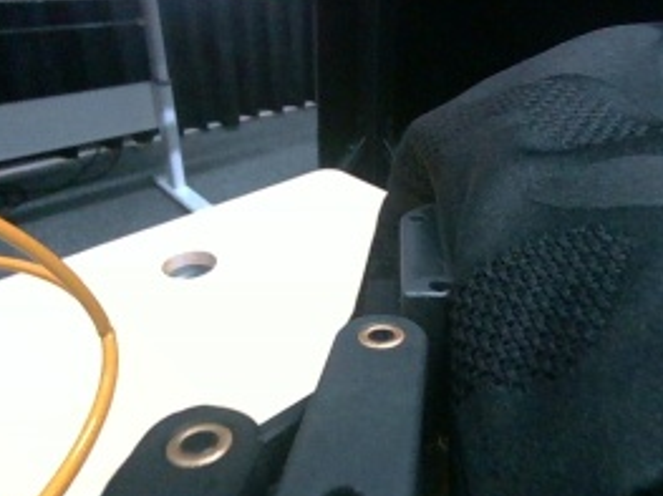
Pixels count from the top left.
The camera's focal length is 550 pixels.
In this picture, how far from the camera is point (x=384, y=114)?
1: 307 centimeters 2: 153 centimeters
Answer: 2
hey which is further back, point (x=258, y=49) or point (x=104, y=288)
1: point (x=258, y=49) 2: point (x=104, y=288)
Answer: 1
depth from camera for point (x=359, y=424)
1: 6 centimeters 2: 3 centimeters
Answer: 1
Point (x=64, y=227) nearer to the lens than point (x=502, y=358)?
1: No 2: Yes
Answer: 1
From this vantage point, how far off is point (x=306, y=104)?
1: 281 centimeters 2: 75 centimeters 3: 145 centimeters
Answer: 1
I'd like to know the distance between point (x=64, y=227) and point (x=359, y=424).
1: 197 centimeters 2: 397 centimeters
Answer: 1
